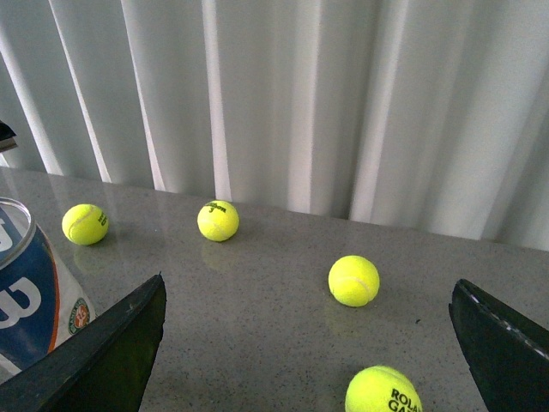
[request] From where this photo was taken, how far away is pixel x=248, y=177? Use m.
[reply] 0.690 m
[request] How far is pixel x=333, y=42 from me, looking through this camera? Use m.
[reply] 0.512 m
[request] Pixel x=16, y=378 — depth? Use m.
[reply] 0.061 m
